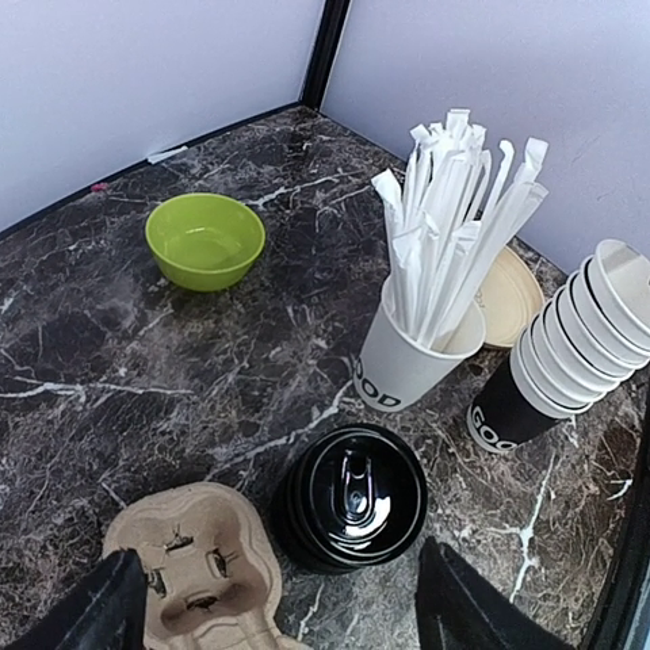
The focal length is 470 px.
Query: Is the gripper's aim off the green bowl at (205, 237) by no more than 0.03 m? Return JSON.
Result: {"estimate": false}
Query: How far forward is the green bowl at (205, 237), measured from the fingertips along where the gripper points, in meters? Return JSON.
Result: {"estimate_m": 0.405}
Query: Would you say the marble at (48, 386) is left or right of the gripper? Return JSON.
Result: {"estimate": "left"}
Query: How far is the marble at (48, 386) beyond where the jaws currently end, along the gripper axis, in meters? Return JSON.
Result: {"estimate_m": 0.244}
